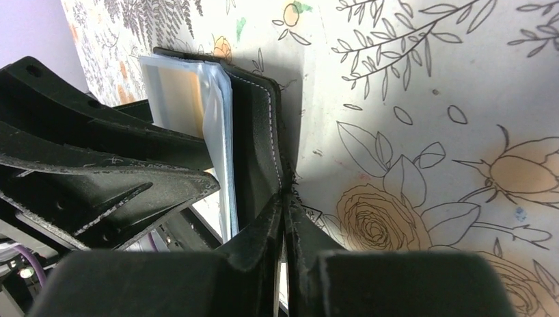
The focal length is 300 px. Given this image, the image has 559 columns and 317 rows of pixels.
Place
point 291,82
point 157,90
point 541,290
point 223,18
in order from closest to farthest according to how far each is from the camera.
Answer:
1. point 541,290
2. point 291,82
3. point 223,18
4. point 157,90

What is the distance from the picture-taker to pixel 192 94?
0.193m

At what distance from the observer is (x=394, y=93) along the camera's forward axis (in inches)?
3.52

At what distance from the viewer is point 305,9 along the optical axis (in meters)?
0.105

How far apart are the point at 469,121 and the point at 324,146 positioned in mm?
55

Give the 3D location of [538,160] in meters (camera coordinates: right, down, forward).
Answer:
(0.060, 0.000, 0.067)

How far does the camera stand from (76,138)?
0.579 feet

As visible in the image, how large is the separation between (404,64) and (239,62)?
87 millimetres

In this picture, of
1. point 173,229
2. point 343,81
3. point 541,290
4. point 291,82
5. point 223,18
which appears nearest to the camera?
point 541,290

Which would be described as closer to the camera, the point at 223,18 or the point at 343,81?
the point at 343,81

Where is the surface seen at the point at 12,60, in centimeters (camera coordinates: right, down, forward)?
(-48.7, -17.8, 54.7)

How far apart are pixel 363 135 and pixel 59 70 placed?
0.698 meters

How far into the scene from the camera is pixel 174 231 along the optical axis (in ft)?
1.240

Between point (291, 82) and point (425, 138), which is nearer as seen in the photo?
point (425, 138)

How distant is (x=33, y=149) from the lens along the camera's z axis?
0.138 metres

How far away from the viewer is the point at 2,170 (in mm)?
138

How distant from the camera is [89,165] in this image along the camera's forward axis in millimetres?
145

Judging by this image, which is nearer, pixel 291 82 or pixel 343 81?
pixel 343 81

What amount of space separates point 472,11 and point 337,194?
7.7 centimetres

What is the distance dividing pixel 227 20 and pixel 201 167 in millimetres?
88

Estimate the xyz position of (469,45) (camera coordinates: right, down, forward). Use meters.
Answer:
(0.046, -0.027, 0.070)

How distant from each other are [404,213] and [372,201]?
1.3 centimetres

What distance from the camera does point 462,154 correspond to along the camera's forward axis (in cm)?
7.9
